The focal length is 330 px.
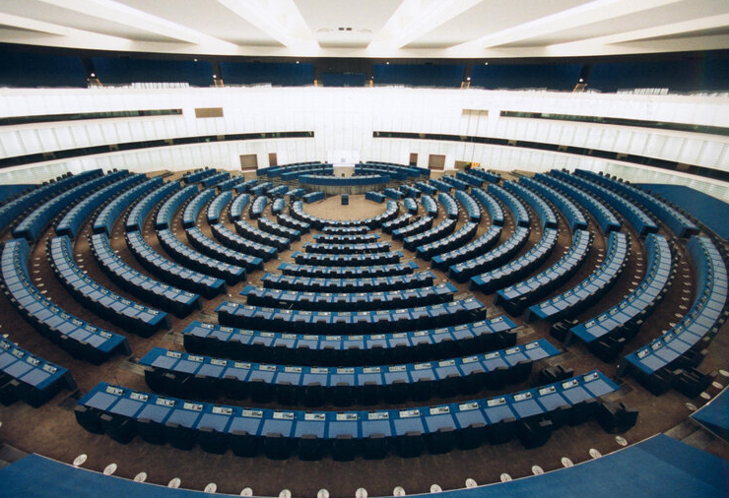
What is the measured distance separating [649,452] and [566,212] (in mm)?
17572

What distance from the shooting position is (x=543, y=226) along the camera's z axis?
20061 millimetres

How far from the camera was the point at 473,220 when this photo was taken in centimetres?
2104

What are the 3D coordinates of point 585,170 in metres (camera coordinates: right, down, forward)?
(19.65, -6.96, 28.96)

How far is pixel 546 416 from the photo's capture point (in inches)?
306

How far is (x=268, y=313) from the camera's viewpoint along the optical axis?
11.6 metres

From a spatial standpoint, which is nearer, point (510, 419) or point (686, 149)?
point (510, 419)

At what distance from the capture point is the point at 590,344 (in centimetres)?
1063

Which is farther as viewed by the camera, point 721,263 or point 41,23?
point 41,23

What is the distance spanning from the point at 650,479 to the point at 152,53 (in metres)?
41.9

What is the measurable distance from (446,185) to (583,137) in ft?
42.2

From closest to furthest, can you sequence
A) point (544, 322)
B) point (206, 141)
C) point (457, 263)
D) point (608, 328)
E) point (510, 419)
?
point (510, 419) < point (608, 328) < point (544, 322) < point (457, 263) < point (206, 141)

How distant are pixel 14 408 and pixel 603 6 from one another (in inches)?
1119

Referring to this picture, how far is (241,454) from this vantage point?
7434 millimetres

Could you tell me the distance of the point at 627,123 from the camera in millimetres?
26229

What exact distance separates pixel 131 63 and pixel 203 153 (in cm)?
1029

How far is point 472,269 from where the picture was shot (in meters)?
15.3

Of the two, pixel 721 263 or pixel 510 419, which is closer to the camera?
pixel 510 419

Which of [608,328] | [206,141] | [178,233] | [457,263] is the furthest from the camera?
[206,141]

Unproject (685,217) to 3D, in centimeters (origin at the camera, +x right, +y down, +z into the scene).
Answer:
(1909, -185, 1942)

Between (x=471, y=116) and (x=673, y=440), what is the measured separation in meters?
31.4

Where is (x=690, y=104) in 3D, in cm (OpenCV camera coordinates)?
(2205, -977, 2209)

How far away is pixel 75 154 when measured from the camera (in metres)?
26.7
